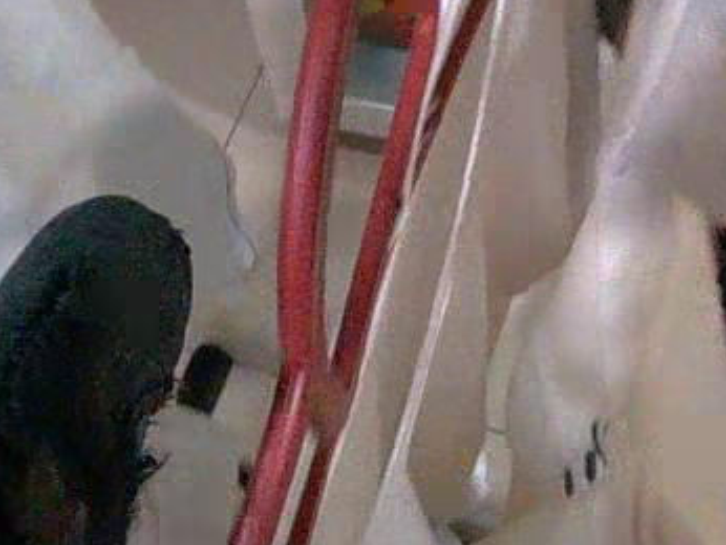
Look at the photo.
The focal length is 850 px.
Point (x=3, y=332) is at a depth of 0.072 m.
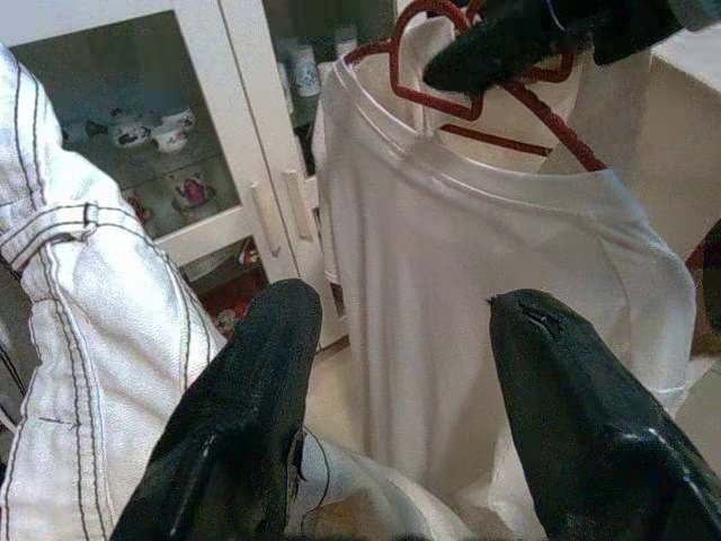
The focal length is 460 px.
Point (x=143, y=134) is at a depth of 0.727 m.
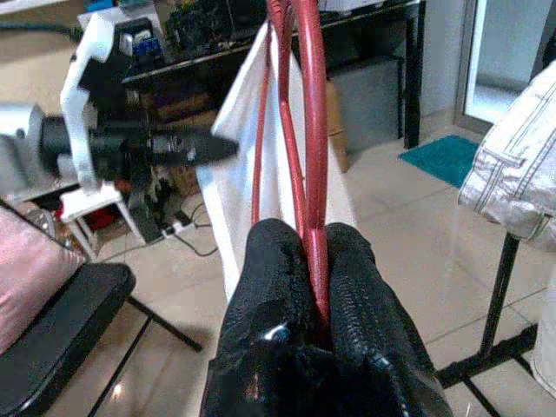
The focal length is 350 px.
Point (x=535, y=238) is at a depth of 0.454 m.
